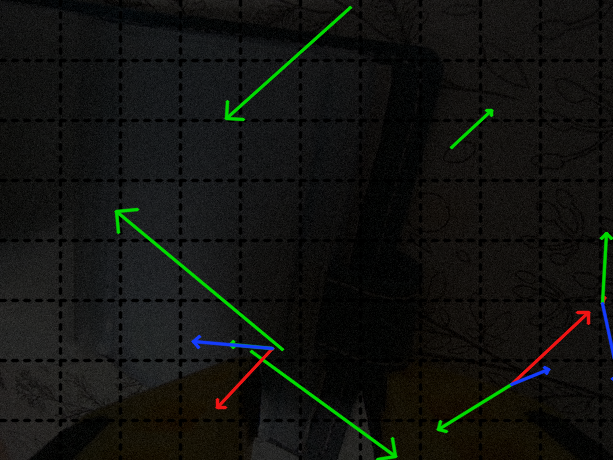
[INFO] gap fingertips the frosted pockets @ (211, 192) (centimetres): 5.1
